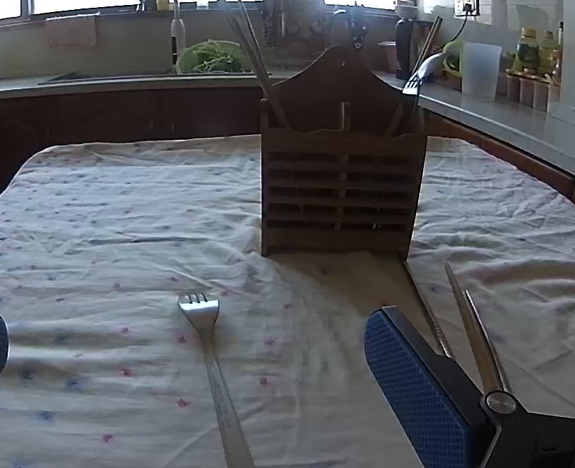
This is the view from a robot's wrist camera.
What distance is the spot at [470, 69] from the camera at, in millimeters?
1125 mm

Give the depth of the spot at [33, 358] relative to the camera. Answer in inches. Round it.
9 in

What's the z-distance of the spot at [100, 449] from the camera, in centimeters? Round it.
19 cm

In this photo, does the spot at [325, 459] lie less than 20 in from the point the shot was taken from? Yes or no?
yes

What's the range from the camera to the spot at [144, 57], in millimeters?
1706 mm

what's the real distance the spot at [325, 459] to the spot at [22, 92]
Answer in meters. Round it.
1.44 m

